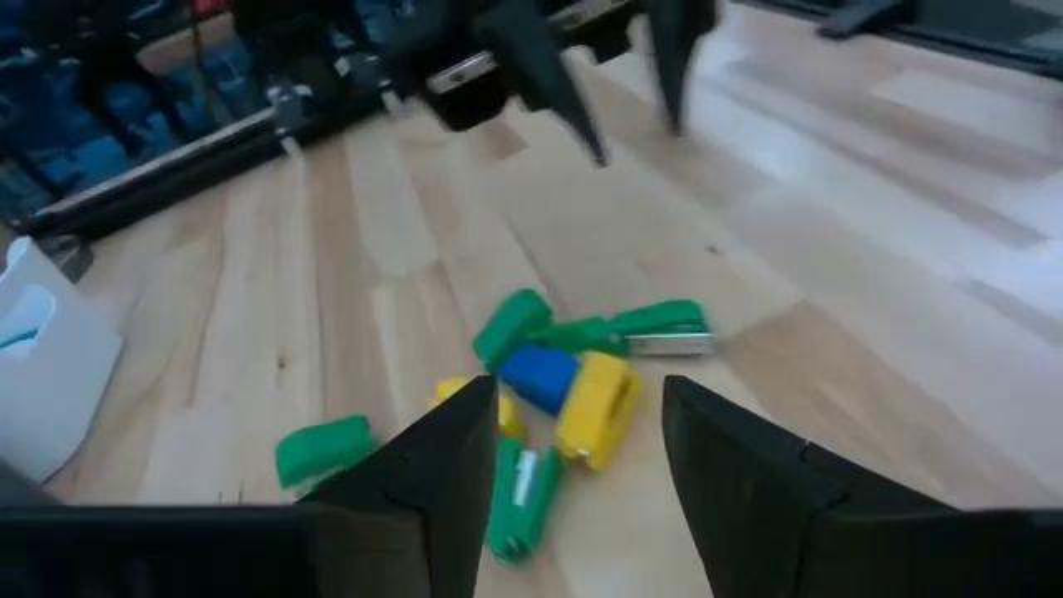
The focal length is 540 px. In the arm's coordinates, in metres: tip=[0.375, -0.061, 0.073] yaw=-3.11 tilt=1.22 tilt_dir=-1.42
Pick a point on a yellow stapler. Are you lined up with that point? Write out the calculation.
Yellow stapler: at (607, 389)
Where the gripper would land, going straight down: (656, 569)
Gap right in the image: about -0.005 m
Gap up in the image: about 0.054 m
Image right, in the arm's axes = (cos(yaw), sin(yaw)) = (cos(-3.11), sin(-3.11)) = (-1.000, -0.032)
Image up, in the arm's axes = (-sin(yaw), cos(yaw)) = (0.032, -1.000)
Move = gap right * image right + gap up * image up = -0.005 * (-1.000, -0.032) + 0.054 * (0.032, -1.000) = (0.007, -0.054) m
New position = tip + move = (0.375, -0.061) + (0.007, -0.054) = (0.382, -0.115) m
Distance to move = sqrt(0.007^2 + (-0.054)^2) = 0.054 m
Lined up (within 0.02 m)? 0.054 >= 0.02, so no
